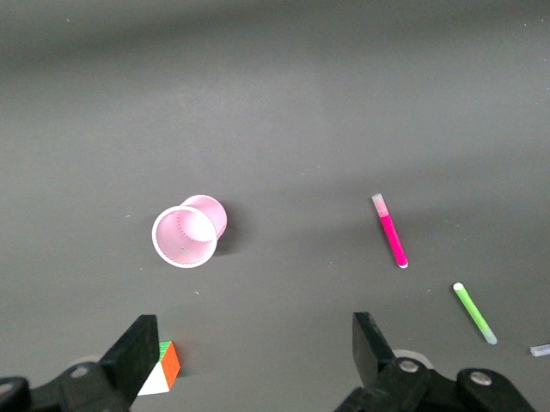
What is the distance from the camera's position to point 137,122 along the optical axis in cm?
51.7

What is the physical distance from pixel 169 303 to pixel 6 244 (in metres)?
0.302

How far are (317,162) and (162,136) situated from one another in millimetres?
245

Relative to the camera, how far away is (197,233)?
1.737 feet

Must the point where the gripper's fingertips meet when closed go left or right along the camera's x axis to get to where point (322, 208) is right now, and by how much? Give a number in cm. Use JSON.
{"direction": "right", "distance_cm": 8.2}

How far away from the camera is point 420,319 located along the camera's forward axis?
57.1cm

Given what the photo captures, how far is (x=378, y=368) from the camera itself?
114 mm

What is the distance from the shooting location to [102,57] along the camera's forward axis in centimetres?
49.6

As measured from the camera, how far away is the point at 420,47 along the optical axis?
471 mm

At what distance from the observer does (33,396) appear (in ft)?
0.332

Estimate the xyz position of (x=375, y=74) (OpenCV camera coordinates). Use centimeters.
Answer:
(14.2, -19.7, 48.3)

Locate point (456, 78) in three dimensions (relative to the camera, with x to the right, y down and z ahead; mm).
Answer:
(259, -190, 478)

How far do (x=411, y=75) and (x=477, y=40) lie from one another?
3.89 inches

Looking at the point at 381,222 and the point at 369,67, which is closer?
the point at 369,67

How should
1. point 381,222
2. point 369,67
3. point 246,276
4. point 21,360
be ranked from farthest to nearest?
1. point 21,360
2. point 246,276
3. point 381,222
4. point 369,67

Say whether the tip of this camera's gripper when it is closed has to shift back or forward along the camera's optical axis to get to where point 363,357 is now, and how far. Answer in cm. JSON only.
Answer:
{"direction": "back", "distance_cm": 3.2}

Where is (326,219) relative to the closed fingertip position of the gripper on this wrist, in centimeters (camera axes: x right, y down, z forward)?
(9.0, -4.7, 37.5)

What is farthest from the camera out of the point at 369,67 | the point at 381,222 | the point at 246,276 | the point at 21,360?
the point at 21,360

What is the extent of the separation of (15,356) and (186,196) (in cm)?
47.4

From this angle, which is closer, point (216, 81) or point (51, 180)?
point (216, 81)

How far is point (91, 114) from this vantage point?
1.697 ft

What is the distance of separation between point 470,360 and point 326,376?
0.842 feet

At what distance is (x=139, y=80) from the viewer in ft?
1.646

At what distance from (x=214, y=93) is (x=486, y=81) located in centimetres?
39.8

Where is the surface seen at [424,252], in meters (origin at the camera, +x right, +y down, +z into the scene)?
(0.240, 0.071, 0.543)

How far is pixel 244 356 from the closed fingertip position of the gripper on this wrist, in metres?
0.493
